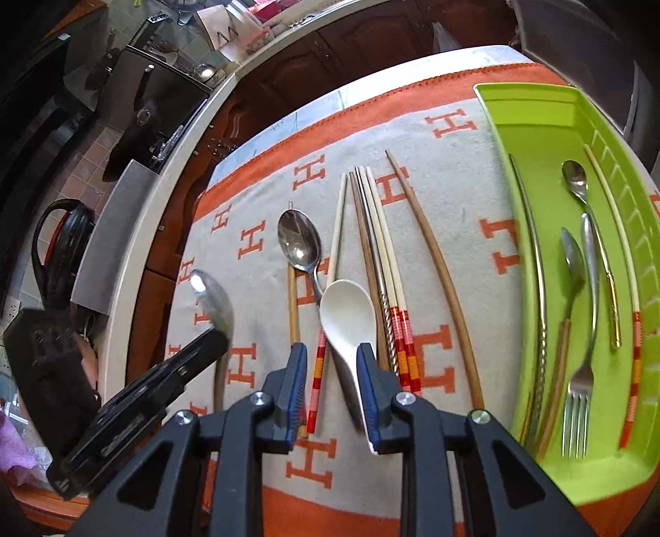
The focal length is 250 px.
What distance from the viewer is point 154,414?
0.314 ft

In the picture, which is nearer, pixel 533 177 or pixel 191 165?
pixel 533 177

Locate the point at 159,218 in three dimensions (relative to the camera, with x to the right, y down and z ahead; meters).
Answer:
(-0.346, -0.133, 0.411)

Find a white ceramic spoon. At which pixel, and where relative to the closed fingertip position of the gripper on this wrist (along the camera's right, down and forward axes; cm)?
[348,314], offset (1.1, -1.6, 4.7)

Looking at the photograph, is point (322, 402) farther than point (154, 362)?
No

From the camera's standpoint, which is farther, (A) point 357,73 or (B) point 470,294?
(A) point 357,73

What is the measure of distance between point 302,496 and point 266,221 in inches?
11.55

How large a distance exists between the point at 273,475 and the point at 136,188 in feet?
1.942

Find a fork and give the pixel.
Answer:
[577,396]

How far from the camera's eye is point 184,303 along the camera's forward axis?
0.348m

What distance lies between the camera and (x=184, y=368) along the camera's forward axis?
0.431 ft

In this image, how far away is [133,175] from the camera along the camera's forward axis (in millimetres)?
399

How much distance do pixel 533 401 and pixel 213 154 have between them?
77.7 centimetres

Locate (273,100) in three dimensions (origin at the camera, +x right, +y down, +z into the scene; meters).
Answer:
(-0.230, -0.735, 0.796)

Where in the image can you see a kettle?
(57, 243)

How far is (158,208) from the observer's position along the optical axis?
411 millimetres

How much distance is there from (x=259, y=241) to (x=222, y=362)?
0.534 ft

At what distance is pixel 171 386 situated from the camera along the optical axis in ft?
0.384

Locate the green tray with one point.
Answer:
[536, 120]

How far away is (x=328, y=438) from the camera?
0.542 feet

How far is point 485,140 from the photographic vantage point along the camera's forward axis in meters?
0.173
